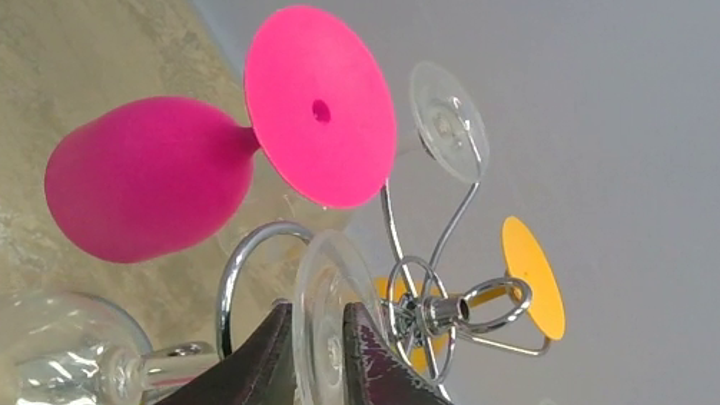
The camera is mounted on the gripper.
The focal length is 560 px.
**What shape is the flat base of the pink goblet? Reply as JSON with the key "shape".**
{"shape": "round disc"}

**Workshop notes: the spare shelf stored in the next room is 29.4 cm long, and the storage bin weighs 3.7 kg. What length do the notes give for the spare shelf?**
29.4 cm

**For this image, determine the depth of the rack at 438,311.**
Looks like 23.2 cm.

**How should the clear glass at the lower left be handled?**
Gently, without squeezing hard

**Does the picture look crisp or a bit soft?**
A bit soft

